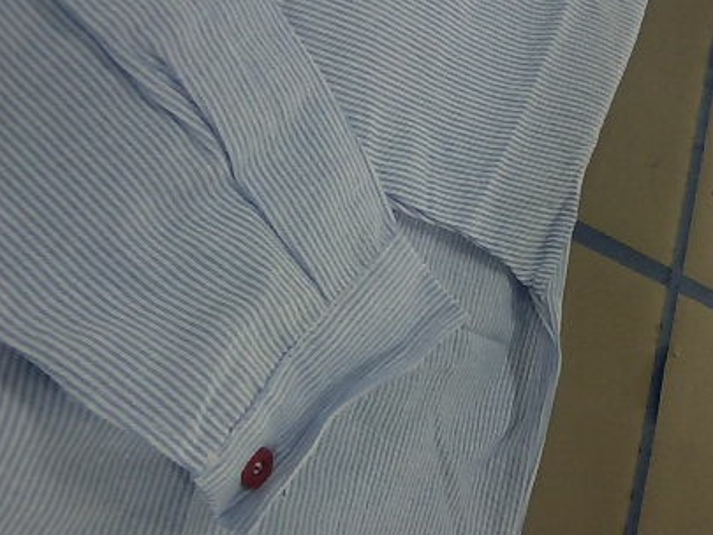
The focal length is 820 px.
Please compute the straight-line distance between the point at 437,215 and the point at 488,182.
A. 6 centimetres
B. 11 centimetres
C. 3 centimetres
D. 20 centimetres
Answer: C. 3 centimetres
Q: distance between the point at 282,80 and the point at 683,453?
A. 29 centimetres
B. 51 centimetres
Answer: A. 29 centimetres
Work out how far the point at 583,358 is from the camera's viewpoint.
A. 38 centimetres
B. 76 centimetres
Answer: A. 38 centimetres
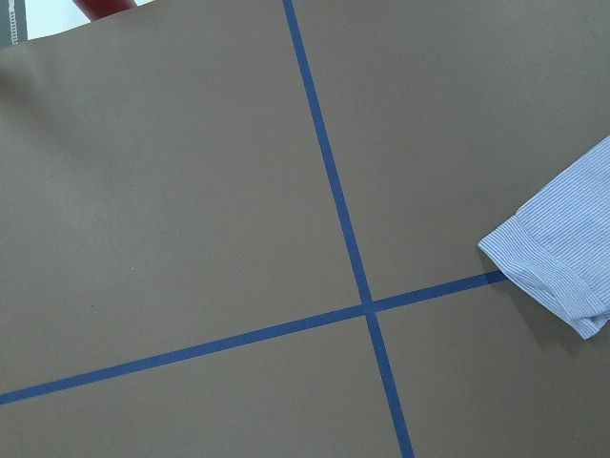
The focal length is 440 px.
Please compute the straight-line distance between the point at 407,189 and the point at 400,418.
A. 11 centimetres
B. 20 centimetres
Answer: B. 20 centimetres
Q: distance between the point at 432,16 and the point at 249,256?
A. 53 centimetres
B. 10 centimetres
C. 18 centimetres
D. 31 centimetres
Answer: D. 31 centimetres
Work out how far the point at 249,256 is from the camera's viewpoint.
A. 43 centimetres
B. 60 centimetres
C. 120 centimetres
D. 85 centimetres
Answer: A. 43 centimetres
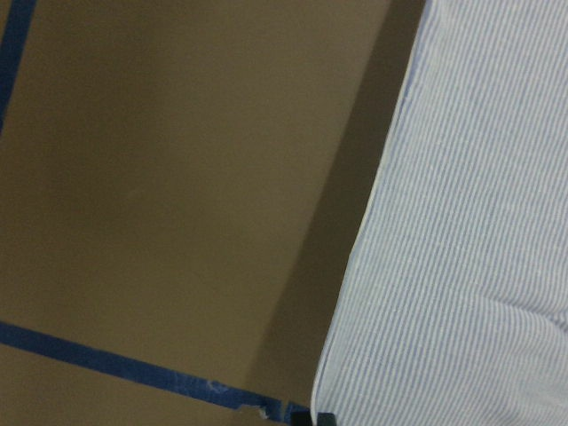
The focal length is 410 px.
Please compute the straight-line distance between the point at 243,240 and the point at 192,171. A rough figure will do.
Answer: 4 centimetres
Q: distance between the point at 274,304 and the point at 527,47?
A. 4 centimetres
B. 8 centimetres
C. 31 centimetres
D. 16 centimetres
Answer: D. 16 centimetres
Work out how far the point at 166,397 is from the camera's viewpoint.
A. 35 centimetres
B. 18 centimetres
Answer: B. 18 centimetres
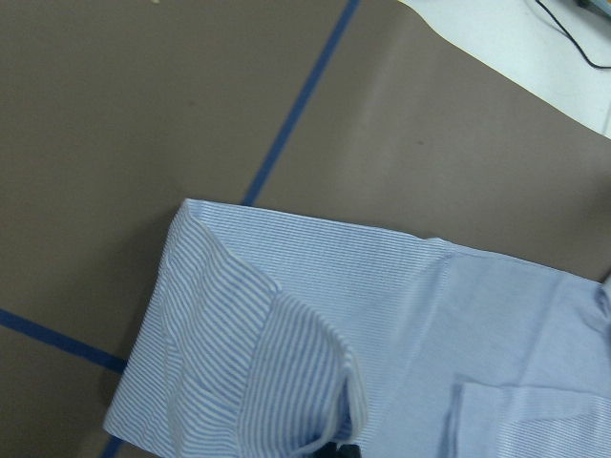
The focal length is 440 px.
Please compute the straight-line distance between the point at 348,296 and the point at 371,418.
A. 7 centimetres
B. 3 centimetres
C. 5 centimetres
D. 10 centimetres
Answer: D. 10 centimetres
Q: distance between the point at 194,23 and the point at 45,369?
A. 18 centimetres
B. 30 centimetres
C. 7 centimetres
D. 11 centimetres
Answer: B. 30 centimetres
Work out how far the point at 477,29 is from the camera's viewpoint.
A. 59 centimetres
B. 29 centimetres
Answer: A. 59 centimetres
